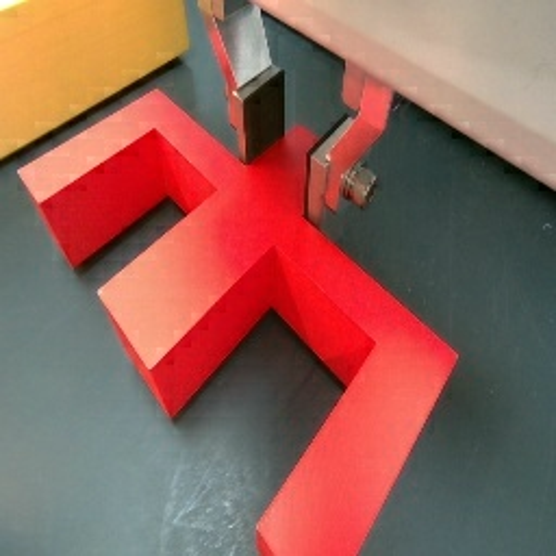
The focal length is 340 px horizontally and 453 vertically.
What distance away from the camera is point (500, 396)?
0.134 meters

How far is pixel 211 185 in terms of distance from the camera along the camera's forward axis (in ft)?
0.461

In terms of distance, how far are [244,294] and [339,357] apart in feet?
0.132

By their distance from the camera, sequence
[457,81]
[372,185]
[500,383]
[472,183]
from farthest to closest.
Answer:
[472,183] → [500,383] → [372,185] → [457,81]

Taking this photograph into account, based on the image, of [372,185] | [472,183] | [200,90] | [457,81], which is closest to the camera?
[457,81]

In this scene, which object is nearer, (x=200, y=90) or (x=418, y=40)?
(x=418, y=40)

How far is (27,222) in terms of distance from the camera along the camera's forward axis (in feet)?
0.559

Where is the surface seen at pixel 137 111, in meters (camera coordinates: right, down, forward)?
(-0.064, -0.059, 0.160)

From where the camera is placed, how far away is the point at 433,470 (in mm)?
121

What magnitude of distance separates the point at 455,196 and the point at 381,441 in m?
0.134

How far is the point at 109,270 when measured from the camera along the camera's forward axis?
15.9cm

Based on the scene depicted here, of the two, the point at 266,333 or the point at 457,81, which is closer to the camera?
the point at 457,81

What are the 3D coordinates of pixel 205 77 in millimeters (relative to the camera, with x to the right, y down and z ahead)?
(-46, -105, 235)

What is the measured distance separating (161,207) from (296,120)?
0.094 meters

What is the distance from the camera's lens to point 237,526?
11.2 cm

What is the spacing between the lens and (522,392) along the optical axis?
135mm

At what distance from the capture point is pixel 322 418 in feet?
0.423

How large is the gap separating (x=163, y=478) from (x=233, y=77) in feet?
0.372

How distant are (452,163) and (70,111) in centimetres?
22.9

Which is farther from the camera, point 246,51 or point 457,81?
point 246,51

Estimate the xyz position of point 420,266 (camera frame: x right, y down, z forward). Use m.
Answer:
(0.072, -0.004, 0.163)

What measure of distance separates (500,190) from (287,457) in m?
0.165

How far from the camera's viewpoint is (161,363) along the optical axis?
106mm
